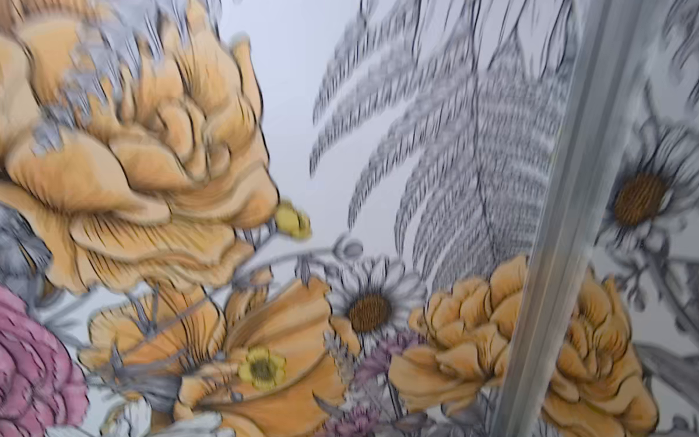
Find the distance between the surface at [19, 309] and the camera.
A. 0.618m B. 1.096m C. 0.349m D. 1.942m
C
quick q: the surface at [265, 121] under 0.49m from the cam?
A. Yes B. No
A
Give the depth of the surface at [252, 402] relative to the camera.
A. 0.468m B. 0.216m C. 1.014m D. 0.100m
A
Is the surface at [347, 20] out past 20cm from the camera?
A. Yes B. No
A
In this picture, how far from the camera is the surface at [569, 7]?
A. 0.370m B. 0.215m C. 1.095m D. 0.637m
A
